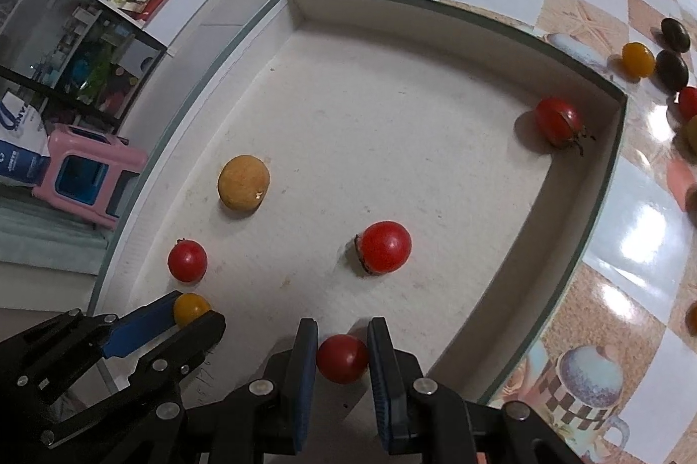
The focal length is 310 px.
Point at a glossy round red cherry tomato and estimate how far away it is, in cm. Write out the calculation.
Position in the image: (385, 244)
Endpoints: (358, 256), (410, 237)
Size in the image = sqrt((410 - 358)**2 + (256 - 237)**2) = 55 px
Physical size ~ 2.2 cm
Depth = focal length * physical size / size in the image = 310 * 2.2 / 55 = 12.4 cm
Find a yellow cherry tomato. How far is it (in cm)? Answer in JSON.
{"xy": [190, 306], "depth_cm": 14.7}
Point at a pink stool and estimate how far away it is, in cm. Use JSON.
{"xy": [89, 171], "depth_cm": 100.4}
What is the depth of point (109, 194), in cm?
104.1
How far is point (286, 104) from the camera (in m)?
0.17
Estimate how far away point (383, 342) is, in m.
0.10
